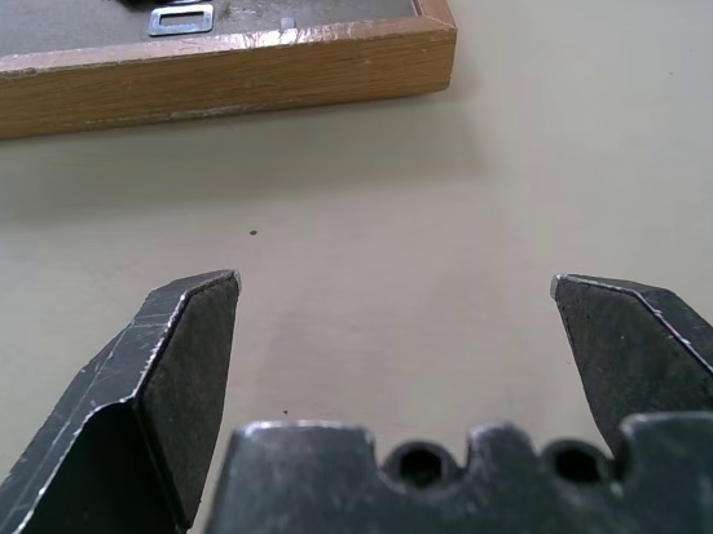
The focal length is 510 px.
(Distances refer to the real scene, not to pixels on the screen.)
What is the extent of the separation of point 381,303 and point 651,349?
0.234 ft

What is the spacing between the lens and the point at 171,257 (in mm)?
141

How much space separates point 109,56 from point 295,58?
5.4 centimetres

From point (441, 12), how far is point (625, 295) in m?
0.122

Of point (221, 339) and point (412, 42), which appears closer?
point (221, 339)

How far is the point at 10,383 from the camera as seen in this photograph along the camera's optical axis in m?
0.122

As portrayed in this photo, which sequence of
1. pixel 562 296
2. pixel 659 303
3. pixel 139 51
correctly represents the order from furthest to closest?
pixel 139 51
pixel 562 296
pixel 659 303

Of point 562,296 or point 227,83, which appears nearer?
point 562,296

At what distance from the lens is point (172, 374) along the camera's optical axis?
6.7 centimetres

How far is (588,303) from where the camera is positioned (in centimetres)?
9.2

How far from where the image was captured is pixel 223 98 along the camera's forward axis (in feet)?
0.535

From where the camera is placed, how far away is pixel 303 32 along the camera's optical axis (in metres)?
0.156

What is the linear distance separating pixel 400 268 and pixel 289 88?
70 mm

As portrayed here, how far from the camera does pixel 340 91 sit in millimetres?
168

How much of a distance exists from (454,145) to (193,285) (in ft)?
0.361

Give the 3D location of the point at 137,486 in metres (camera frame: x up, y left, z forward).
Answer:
(-0.027, 0.026, 0.061)

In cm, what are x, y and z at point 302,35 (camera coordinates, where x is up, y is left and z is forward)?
(7.0, 1.6, 15.5)

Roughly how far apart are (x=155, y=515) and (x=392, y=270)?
0.292 ft

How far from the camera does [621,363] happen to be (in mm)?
80

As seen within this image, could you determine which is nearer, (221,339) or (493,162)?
(221,339)

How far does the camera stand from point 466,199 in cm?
15.3

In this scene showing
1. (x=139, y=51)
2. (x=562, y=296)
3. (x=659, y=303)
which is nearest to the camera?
(x=659, y=303)

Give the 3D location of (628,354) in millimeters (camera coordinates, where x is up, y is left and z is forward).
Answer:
(-14, -43, 79)
